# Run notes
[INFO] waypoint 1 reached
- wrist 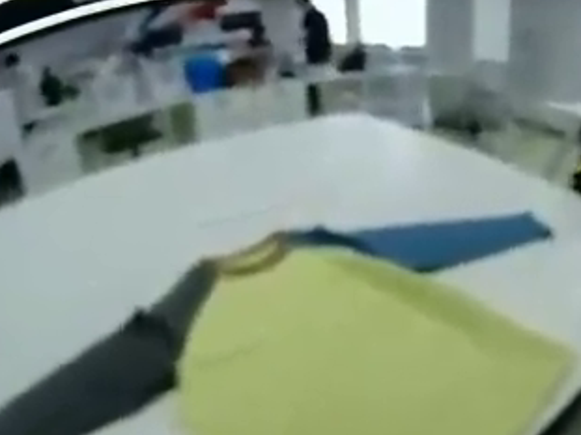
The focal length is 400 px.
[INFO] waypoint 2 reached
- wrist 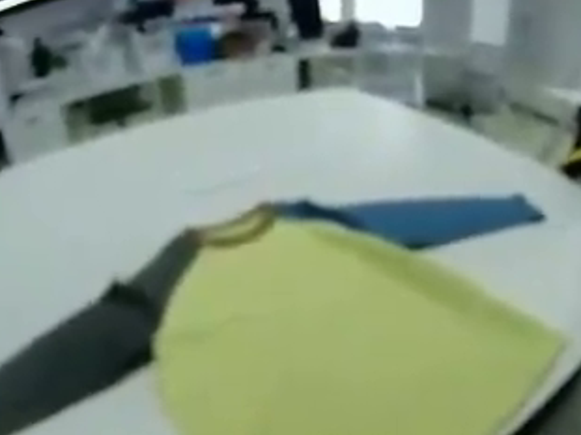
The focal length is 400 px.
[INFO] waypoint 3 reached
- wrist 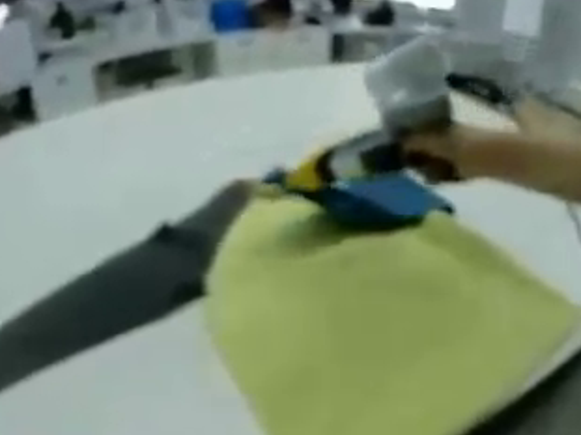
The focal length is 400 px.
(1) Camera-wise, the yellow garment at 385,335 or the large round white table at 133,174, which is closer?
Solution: the yellow garment
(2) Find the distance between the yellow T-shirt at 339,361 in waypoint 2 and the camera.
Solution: around 1.1 feet
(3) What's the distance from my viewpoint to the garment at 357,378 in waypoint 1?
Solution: around 1.2 feet
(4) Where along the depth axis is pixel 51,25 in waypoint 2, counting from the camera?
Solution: around 16.9 feet
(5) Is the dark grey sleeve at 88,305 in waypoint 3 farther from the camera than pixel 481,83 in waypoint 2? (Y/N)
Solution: N
